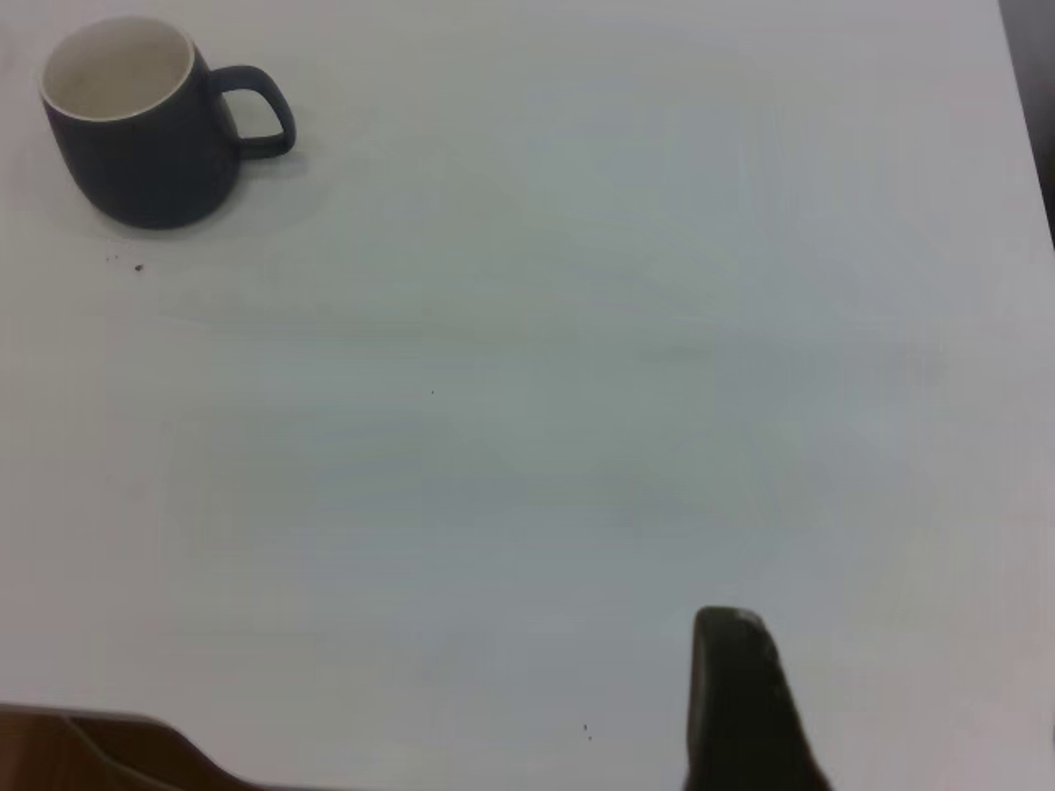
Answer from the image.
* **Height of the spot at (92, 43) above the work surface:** 3 inches
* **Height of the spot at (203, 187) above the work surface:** 1 inch
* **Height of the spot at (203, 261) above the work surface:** 0 inches
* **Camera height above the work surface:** 18 inches
